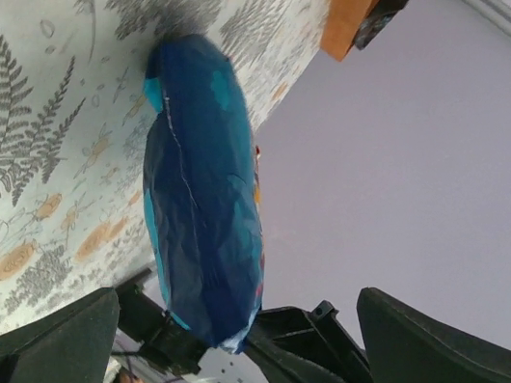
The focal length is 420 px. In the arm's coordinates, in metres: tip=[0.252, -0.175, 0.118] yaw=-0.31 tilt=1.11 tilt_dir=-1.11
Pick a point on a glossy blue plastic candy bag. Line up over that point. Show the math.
Glossy blue plastic candy bag: at (201, 190)
Spot straight below the gripper: (2, 120)
Error right in the image ≈ 0.021 m
Error up in the image ≈ -0.017 m
Image right, in the arm's axes = (cos(yaw), sin(yaw)) = (cos(-0.31), sin(-0.31)) = (0.952, -0.305)
Image up, in the arm's axes = (-sin(yaw), cos(yaw)) = (0.305, 0.952)
Move = error right × image right + error up × image up = 0.021 × (0.952, -0.305) + (-0.017) × (0.305, 0.952) = (0.015, -0.023) m
Goal = tip + move = (0.252, -0.175) + (0.015, -0.023) = (0.267, -0.198) m
Distance to move = √(0.015² + (-0.023)²) = 0.027 m
Lined up before the move (within 0.02 m)? 0.027 ≥ 0.02, so no
